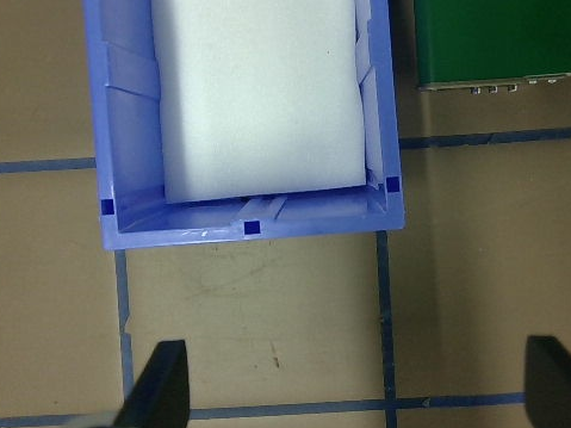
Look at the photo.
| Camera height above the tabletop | 497 mm. |
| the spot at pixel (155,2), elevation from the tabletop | 35 mm. |
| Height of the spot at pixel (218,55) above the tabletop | 35 mm. |
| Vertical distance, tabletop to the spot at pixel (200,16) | 35 mm. |
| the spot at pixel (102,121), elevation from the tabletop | 138 mm. |
